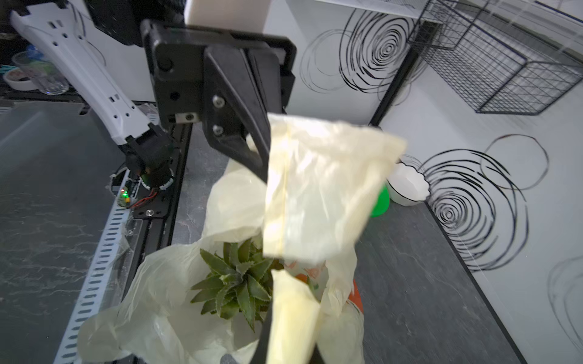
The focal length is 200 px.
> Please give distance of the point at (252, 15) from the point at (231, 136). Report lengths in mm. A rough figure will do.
73
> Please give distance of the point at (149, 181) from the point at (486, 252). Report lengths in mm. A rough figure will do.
839
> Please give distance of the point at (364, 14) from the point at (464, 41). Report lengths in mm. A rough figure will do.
267
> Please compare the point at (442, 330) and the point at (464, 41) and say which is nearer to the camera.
point at (442, 330)
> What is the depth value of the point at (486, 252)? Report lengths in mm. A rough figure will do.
515
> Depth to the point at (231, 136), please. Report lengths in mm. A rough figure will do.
148
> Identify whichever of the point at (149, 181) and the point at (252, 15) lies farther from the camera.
point at (149, 181)
